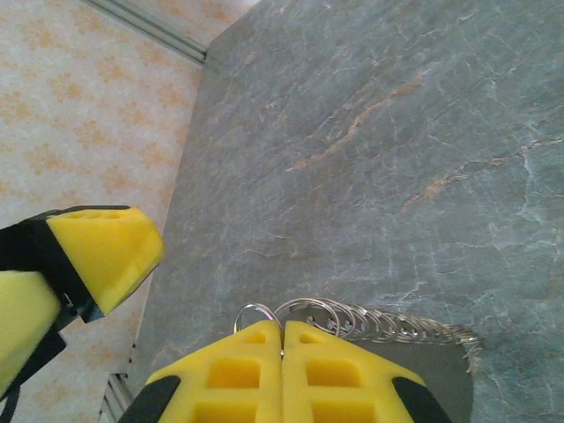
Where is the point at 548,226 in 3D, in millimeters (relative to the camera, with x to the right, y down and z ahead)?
(153, 11, 198)

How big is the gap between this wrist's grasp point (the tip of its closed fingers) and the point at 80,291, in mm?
128

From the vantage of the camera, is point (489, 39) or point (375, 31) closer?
point (489, 39)

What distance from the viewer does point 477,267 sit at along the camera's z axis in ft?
0.729

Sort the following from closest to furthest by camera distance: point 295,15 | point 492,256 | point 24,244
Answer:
point 24,244
point 492,256
point 295,15

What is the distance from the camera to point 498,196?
0.730 feet

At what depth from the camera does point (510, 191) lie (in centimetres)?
21.8

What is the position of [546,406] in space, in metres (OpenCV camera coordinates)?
(0.137, 0.104, 0.180)

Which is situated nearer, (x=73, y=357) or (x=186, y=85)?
(x=73, y=357)

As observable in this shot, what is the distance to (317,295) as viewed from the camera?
1.056 feet

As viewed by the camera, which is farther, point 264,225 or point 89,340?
point 89,340

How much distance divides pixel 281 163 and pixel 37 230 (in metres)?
0.284

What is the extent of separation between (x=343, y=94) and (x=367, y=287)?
201 millimetres

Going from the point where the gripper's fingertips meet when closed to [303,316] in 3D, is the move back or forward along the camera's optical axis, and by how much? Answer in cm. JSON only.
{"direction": "forward", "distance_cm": 2.6}

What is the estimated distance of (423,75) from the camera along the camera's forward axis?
29.1 centimetres

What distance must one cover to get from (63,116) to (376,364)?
75.3 cm

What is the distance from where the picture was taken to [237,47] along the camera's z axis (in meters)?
0.609

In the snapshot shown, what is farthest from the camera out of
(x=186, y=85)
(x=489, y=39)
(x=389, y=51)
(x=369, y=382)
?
(x=186, y=85)

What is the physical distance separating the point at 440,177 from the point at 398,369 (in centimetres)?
22.0

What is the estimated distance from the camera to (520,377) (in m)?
0.191

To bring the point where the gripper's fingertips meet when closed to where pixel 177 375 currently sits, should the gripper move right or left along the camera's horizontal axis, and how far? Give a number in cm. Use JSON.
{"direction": "left", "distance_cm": 2.1}

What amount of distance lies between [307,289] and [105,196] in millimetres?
537

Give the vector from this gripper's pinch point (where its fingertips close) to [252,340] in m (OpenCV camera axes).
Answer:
(-0.008, -0.005, -0.014)

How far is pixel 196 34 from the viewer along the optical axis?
73.9 cm

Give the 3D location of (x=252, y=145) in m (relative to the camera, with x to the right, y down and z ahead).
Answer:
(-0.046, -0.088, 0.484)

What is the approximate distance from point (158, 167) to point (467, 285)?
0.681m

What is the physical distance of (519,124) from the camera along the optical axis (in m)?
0.223
